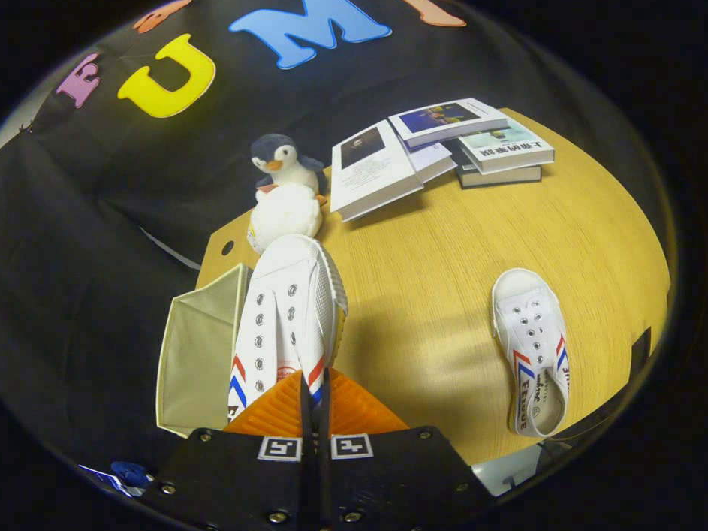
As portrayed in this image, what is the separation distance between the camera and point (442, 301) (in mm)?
333

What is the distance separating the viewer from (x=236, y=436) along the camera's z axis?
59mm

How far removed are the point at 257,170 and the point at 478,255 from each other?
715 millimetres

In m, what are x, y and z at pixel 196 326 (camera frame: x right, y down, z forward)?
(-0.268, 0.120, 0.349)

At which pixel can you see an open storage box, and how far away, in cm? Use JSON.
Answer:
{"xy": [199, 348], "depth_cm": 33.5}

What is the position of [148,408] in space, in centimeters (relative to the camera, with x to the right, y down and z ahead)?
(-71.7, 59.9, 50.0)

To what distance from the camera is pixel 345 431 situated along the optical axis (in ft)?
0.253

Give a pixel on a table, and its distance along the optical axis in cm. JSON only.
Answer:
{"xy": [428, 258], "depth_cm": 37.6}

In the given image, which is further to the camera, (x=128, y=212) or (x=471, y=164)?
(x=128, y=212)

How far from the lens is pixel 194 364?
0.311m

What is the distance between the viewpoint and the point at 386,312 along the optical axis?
363 mm

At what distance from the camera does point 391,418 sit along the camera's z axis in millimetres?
86

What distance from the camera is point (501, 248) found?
1.071 ft

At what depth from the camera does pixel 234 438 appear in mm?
58

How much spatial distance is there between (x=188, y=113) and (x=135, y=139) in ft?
0.748

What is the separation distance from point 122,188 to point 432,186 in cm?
105.2

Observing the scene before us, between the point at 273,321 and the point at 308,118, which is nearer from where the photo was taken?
the point at 273,321

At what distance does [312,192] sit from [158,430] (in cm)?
105.4

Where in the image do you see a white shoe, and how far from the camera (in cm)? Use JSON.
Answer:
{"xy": [285, 311], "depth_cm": 15.1}
